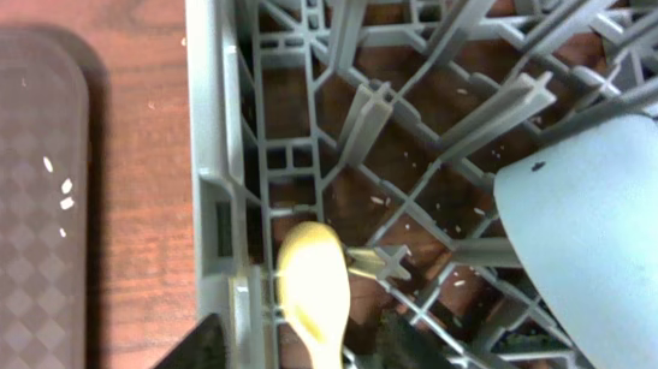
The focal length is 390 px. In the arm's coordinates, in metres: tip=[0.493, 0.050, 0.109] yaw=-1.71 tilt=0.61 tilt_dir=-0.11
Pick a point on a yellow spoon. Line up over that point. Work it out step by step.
Yellow spoon: pixel (316, 287)
Where the gripper would land: (298, 314)
Offset right in the picture ≈ 0.008 m
Offset up in the picture ≈ 0.011 m
Picture right, in the arm's axes = (cos(yaw), sin(yaw)) = (cos(-1.71), sin(-1.71)) = (-0.139, -0.990)
Picture up, in the arm's axes = (-sin(yaw), cos(yaw)) = (0.990, -0.139)
Move = offset right × picture right + offset up × picture up = 0.008 × (-0.139, -0.990) + 0.011 × (0.990, -0.139) = (0.010, -0.009) m
New position = tip + move = (0.493, 0.050) + (0.010, -0.009) = (0.503, 0.041) m
Length of the move = √(0.010² + (-0.009)²) = 0.013 m
Lined up before moving (within 0.02 m)? 0.013 < 0.02, so yes
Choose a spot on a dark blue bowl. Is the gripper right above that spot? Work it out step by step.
Dark blue bowl: pixel (610, 239)
Where the gripper would land: (298, 314)
Offset right in the picture ≈ 0.090 m
Offset up in the picture ≈ 0.027 m
Picture right, in the arm's axes = (cos(yaw), sin(yaw)) = (cos(-1.71), sin(-1.71)) = (-0.139, -0.990)
Picture up, in the arm's axes = (-sin(yaw), cos(yaw)) = (0.990, -0.139)
Move = offset right × picture right + offset up × picture up = 0.090 × (-0.139, -0.990) + 0.027 × (0.990, -0.139) = (0.014, -0.093) m
New position = tip + move = (0.493, 0.050) + (0.014, -0.093) = (0.507, -0.043) m
Length of the move = √(0.014² + (-0.093)²) = 0.094 m
Lined up (within 0.02 m)? 0.094 ≥ 0.02, so no
